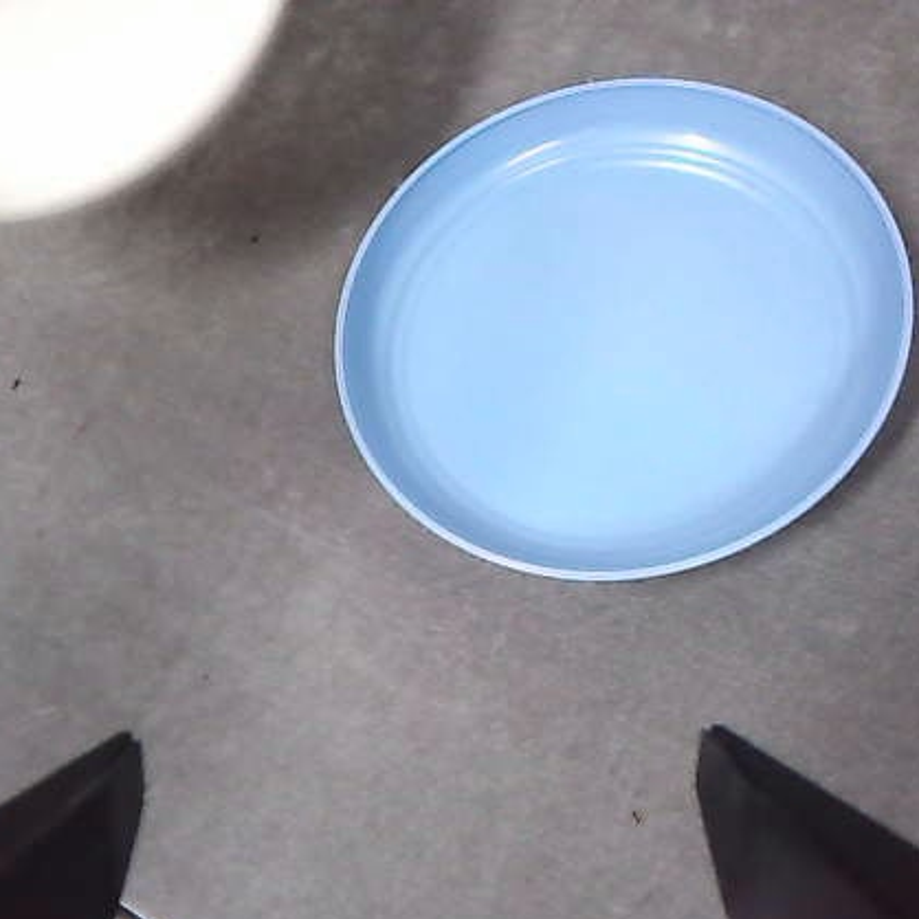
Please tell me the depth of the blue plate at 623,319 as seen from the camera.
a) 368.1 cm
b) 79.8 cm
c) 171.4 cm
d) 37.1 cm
d) 37.1 cm

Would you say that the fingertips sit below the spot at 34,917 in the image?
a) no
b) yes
a) no

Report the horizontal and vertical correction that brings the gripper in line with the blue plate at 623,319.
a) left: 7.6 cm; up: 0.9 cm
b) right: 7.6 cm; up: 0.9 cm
b) right: 7.6 cm; up: 0.9 cm

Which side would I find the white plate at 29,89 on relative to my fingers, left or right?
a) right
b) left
b) left

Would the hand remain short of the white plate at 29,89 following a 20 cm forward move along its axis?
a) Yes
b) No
a) Yes

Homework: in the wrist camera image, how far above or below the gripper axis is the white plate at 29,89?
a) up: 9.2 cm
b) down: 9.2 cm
a) up: 9.2 cm

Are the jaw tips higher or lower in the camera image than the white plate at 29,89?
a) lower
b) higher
a) lower

